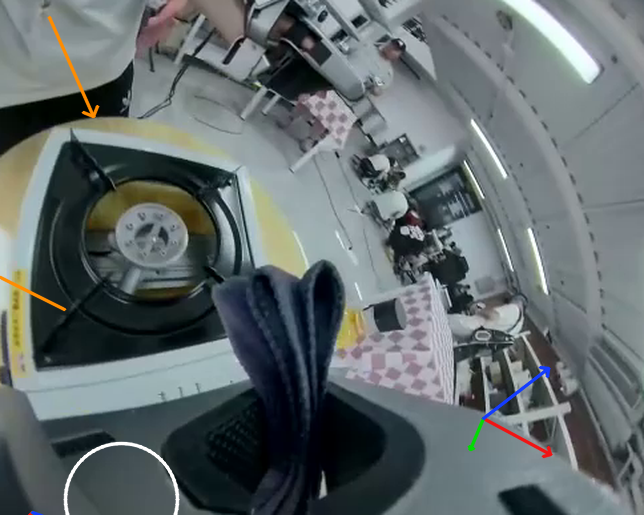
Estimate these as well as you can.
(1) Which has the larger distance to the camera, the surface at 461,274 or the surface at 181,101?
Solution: the surface at 461,274
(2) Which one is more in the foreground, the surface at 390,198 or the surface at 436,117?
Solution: the surface at 390,198
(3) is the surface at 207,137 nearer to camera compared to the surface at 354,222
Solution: yes
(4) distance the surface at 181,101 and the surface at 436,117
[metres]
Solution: roughly 5.91 m
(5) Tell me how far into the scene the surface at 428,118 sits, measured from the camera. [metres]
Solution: roughly 4.65 m
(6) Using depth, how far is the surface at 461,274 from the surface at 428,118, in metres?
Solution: roughly 4.20 m
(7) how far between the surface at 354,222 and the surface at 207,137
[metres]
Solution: roughly 2.01 m
